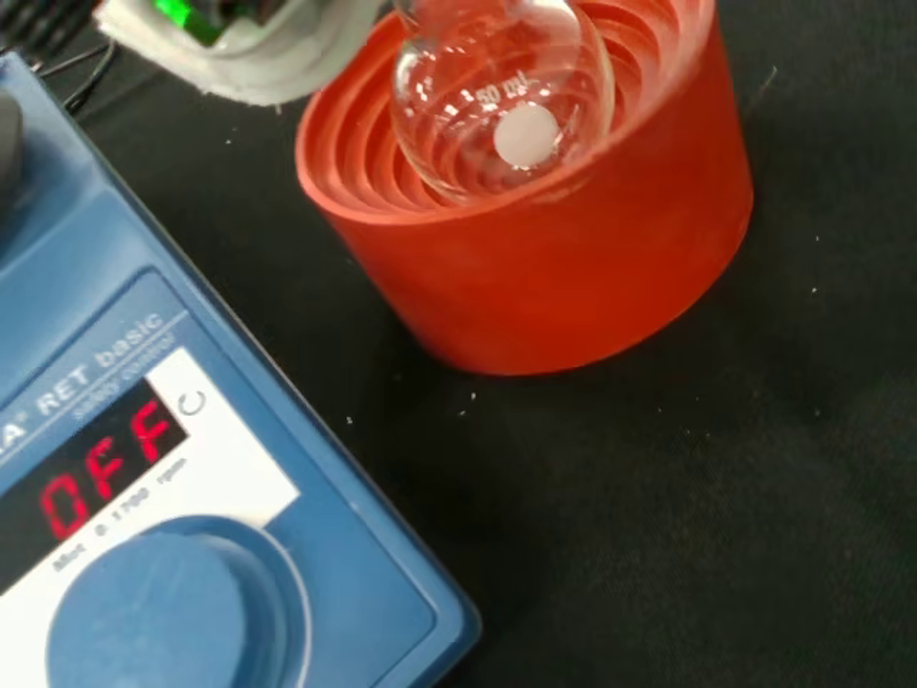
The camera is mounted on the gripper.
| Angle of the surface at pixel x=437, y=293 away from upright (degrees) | 0 degrees |
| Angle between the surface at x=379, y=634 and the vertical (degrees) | 68 degrees |
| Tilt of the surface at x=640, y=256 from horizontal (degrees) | 89 degrees |
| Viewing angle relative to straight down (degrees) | 46 degrees |
